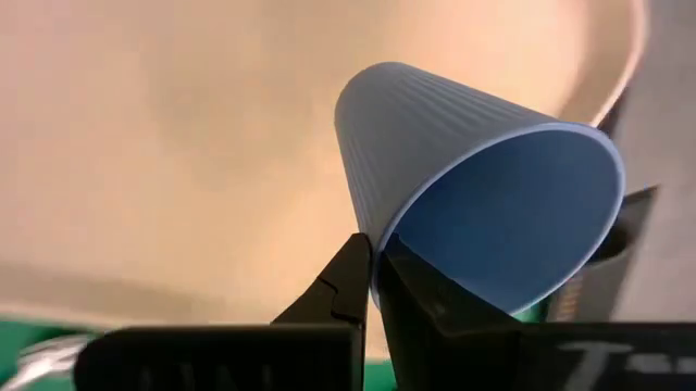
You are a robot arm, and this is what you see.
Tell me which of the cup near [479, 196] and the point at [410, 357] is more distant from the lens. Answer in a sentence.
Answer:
Comparing the cup near [479, 196] with the point at [410, 357], the object at greater depth is the cup near [479, 196].
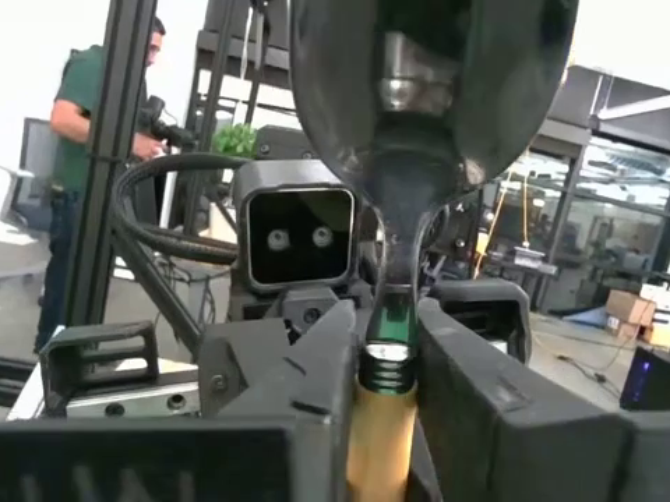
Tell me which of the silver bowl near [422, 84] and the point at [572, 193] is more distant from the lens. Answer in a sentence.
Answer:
Comparing the silver bowl near [422, 84] with the point at [572, 193], the object at greater depth is the point at [572, 193].
